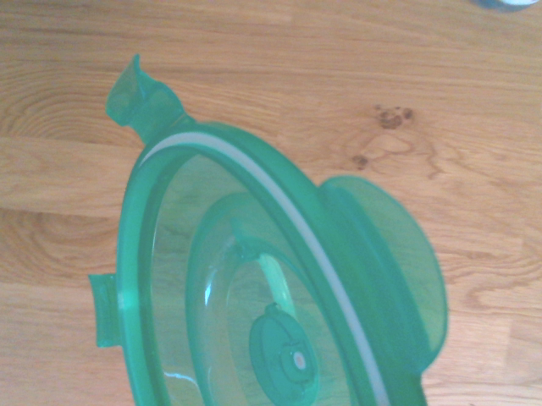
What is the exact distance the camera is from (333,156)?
379 mm

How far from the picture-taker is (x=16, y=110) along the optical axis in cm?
36.3

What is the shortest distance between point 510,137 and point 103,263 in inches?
12.36

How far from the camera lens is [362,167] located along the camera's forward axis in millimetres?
383

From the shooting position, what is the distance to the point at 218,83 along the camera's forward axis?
37.2cm

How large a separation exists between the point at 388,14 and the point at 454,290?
0.21m

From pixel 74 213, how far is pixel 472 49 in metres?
0.31

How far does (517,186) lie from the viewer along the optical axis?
0.39 meters

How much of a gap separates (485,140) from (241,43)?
195 millimetres

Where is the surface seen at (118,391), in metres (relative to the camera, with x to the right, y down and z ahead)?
(-0.111, 0.139, 0.373)

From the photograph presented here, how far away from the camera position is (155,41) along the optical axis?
36.9cm

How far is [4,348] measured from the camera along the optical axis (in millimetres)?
363

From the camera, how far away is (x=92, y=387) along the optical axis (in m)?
0.37

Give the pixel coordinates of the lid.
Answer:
[254, 288]

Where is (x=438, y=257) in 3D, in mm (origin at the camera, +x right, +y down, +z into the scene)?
(125, 45, 390)
